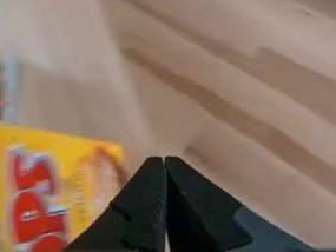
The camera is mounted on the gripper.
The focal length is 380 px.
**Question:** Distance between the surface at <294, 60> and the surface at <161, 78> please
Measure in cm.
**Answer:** 11.3 centimetres.

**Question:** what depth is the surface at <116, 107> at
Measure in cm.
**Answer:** 19.8 centimetres.

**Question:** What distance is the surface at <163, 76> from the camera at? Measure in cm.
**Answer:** 35.3 centimetres.

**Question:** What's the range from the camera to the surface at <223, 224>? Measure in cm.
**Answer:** 6.8 centimetres.

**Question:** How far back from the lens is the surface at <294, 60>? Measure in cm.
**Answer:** 31.7 centimetres.

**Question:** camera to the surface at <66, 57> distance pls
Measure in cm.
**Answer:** 21.0 centimetres.

